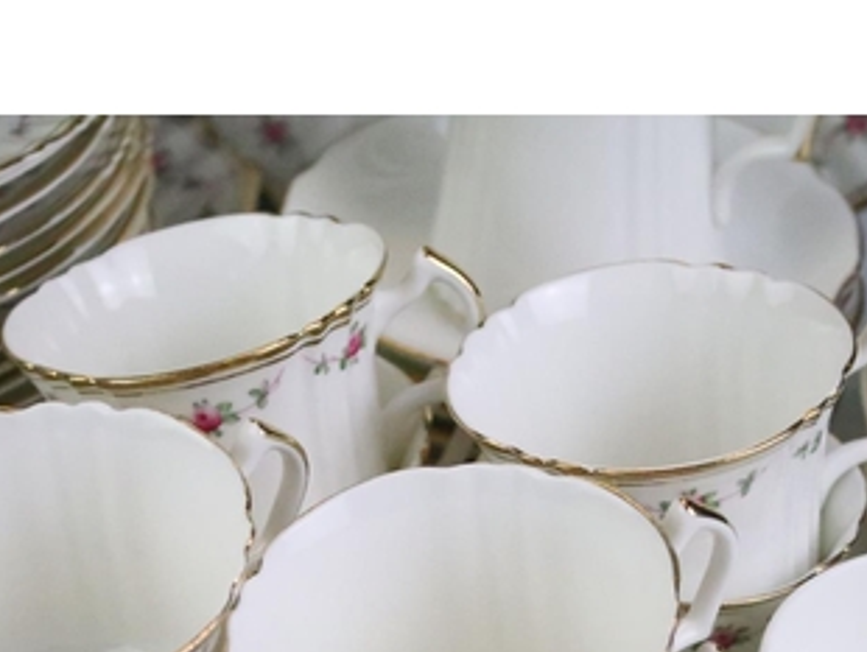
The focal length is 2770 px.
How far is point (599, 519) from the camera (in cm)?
54.4
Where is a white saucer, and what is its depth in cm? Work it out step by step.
Position in the image: (412, 194)
Edge pixels: (289, 200), (860, 233)
Span in the image = √((860 - 289)² + (233 - 200)²) = 572 px
Real span ≈ 14.0 cm
Depth = focal length × real span / span in the image = 2770 × 14.0 / 572 = 67.8 cm
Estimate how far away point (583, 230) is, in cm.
62.4
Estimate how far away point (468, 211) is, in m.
0.63
